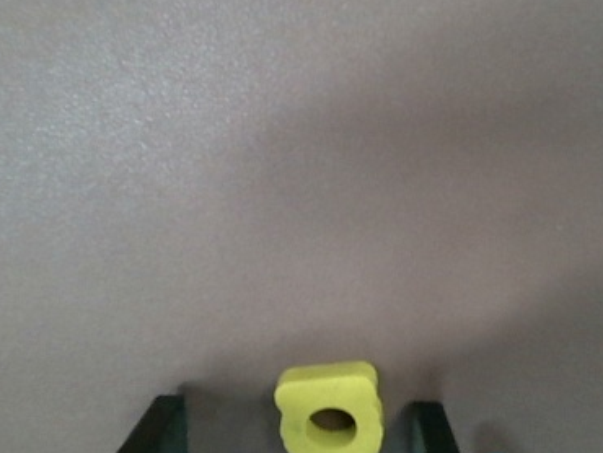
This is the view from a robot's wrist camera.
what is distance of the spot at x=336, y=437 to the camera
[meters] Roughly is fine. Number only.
0.15

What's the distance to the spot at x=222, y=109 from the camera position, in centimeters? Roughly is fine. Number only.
15

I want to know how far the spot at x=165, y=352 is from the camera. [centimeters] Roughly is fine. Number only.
16

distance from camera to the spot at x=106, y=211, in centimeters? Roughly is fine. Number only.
16

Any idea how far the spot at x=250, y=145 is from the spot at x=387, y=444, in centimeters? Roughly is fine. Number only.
8

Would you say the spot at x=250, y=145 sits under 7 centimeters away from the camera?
no

